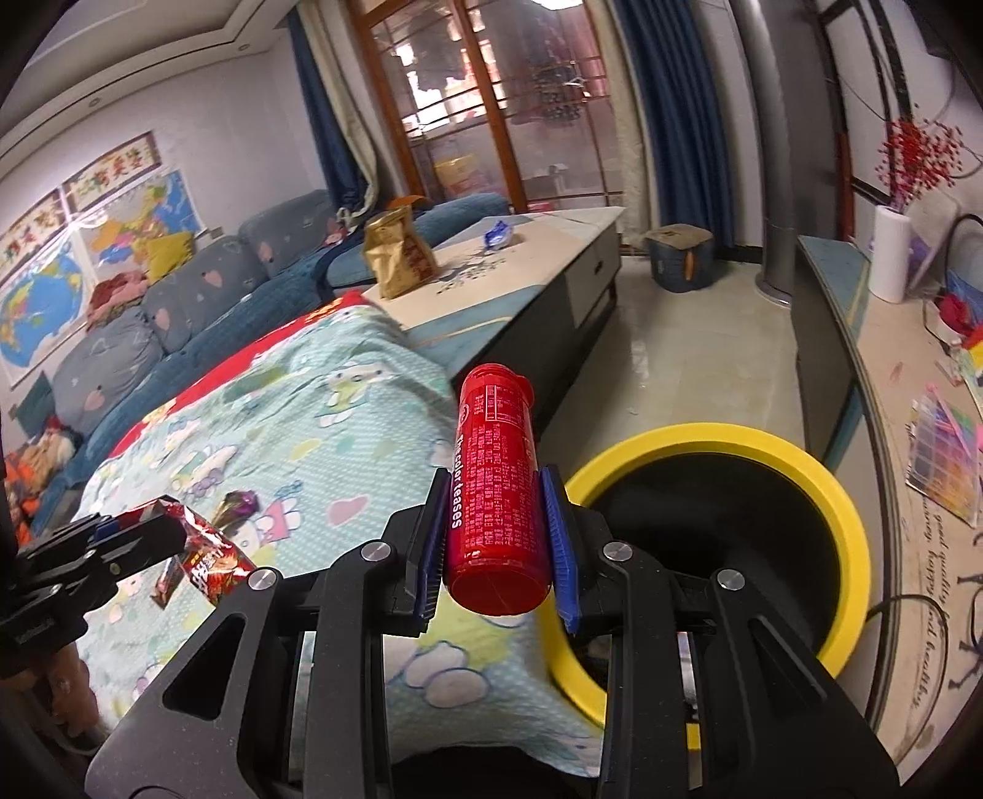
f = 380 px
Is it a mistake to think the gold bag at (x=400, y=259) is larger in real life than the red candy tube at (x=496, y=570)? No.
Would recording the width of the gold bag at (x=400, y=259) in place of the width of the red candy tube overestimate or underestimate the true width of the red candy tube? Overestimate.
